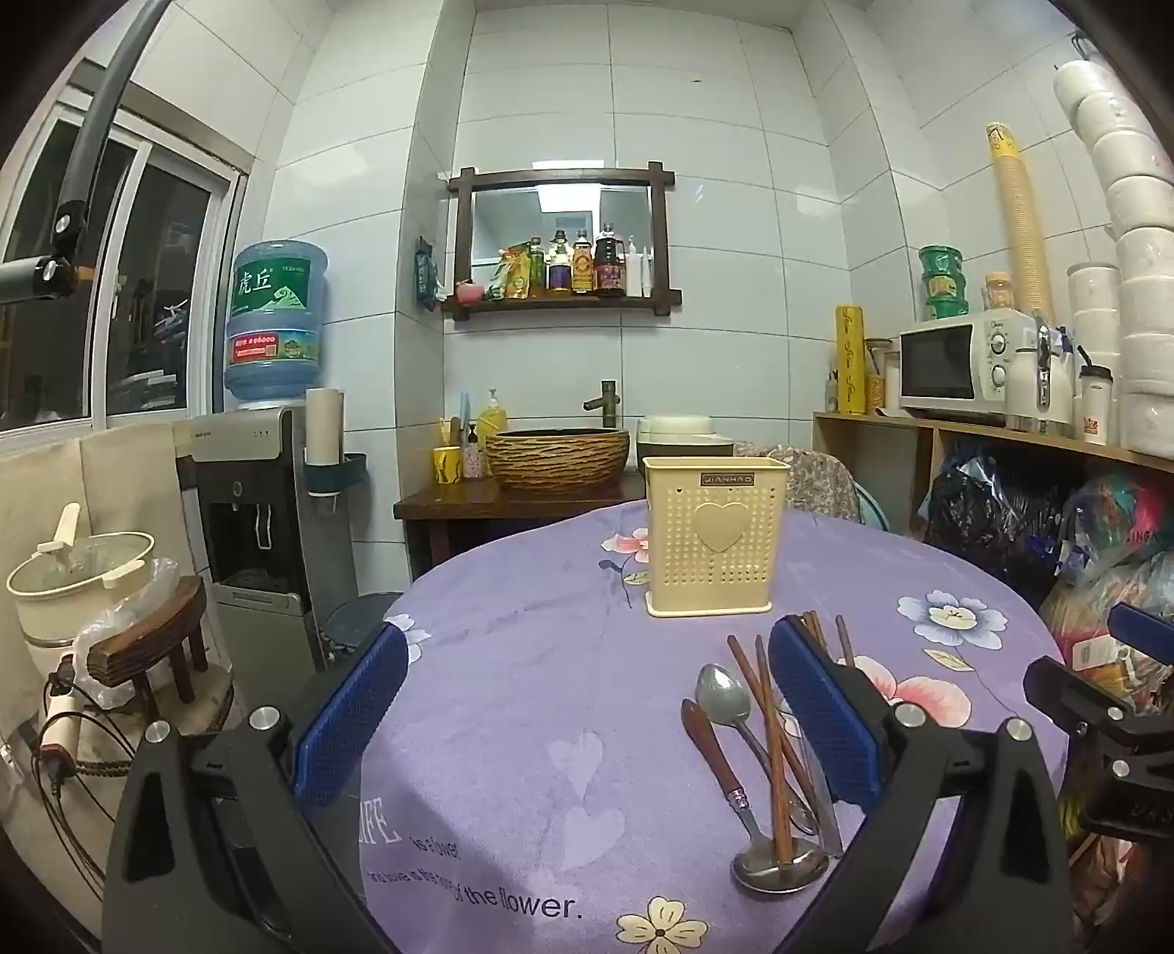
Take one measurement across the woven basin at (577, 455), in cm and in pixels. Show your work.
Real span ~ 13.6 cm
Opposite edges: (557, 429), (559, 487)
Span in pixels = sqrt((559 - 557)**2 + (487 - 429)**2) = 58 px
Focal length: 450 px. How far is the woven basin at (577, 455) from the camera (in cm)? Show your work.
Depth = focal length * real span / span in pixels = 450 * 13.6 / 58 = 105.5 cm
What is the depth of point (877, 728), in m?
0.06
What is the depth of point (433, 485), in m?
1.26
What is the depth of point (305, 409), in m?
0.82
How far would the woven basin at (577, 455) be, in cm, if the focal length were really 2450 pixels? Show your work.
Depth = focal length * real span / span in pixels = 2450 * 13.6 / 58 = 574.5 cm
